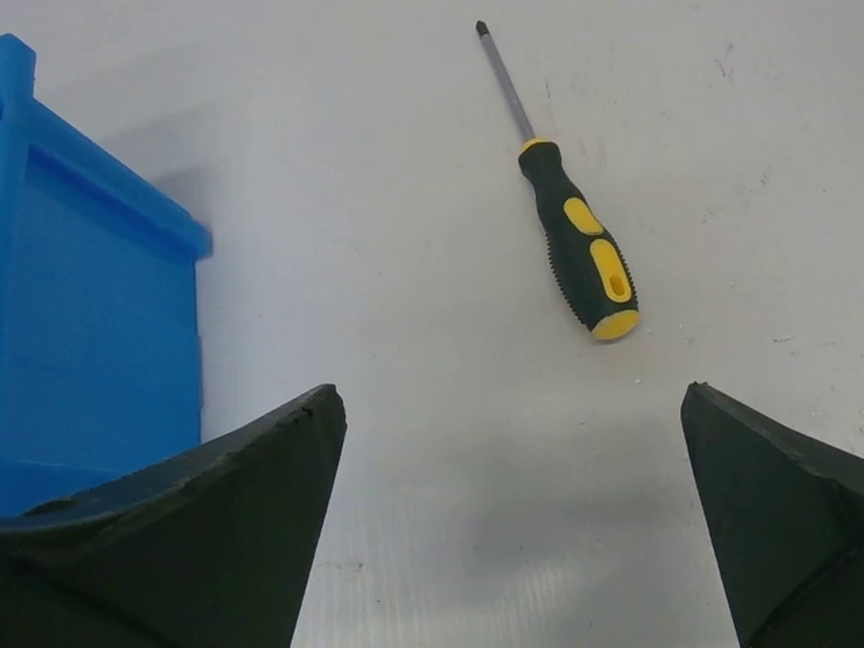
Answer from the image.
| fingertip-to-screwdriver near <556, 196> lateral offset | Right: 1.8 cm. |
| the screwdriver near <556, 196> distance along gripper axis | 12.4 cm. |
